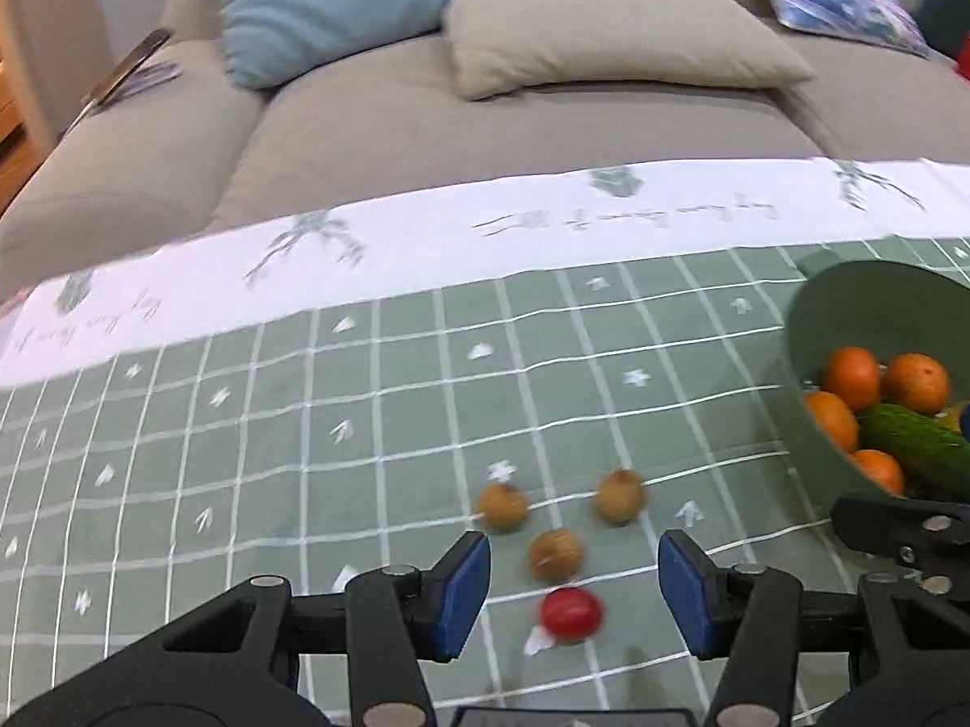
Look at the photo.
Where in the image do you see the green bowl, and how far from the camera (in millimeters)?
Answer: (854, 282), 350 mm
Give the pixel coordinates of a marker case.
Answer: not found
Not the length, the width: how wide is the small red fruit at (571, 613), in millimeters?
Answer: 31 mm
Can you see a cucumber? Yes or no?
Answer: yes
